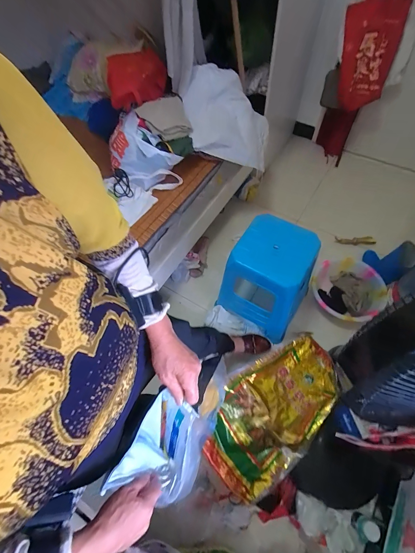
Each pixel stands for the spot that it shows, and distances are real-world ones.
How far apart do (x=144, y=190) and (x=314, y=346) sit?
1.072m

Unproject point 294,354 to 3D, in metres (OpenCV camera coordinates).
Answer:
(0.404, 0.363, 1.234)

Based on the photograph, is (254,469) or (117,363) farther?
(254,469)

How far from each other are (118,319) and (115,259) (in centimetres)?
16.1

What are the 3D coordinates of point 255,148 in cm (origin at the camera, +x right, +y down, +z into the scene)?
(25.0, -66.8, 139.1)

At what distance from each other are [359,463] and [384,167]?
2008 millimetres

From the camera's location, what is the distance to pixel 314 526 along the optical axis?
0.931m

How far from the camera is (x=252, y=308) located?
47.32 inches

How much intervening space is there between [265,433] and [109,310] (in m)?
1.028

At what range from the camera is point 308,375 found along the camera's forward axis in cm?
122.9

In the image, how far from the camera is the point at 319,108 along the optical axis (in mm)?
1979

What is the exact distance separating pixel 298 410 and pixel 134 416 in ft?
2.846

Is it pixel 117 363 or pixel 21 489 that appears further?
pixel 117 363

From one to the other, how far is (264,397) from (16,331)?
1.105 metres

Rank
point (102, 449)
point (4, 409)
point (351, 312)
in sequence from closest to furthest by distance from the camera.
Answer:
point (4, 409) < point (102, 449) < point (351, 312)

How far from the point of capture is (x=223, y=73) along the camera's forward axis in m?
1.288

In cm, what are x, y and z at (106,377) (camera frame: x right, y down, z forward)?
(-10.7, 10.7, 28.3)

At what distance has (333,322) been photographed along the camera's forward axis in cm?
131.1

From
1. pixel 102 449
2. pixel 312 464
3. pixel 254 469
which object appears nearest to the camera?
pixel 102 449

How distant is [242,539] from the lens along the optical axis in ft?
3.196

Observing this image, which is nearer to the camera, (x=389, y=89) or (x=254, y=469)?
(x=254, y=469)

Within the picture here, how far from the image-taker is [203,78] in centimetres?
130.0

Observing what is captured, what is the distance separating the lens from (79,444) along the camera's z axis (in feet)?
0.872
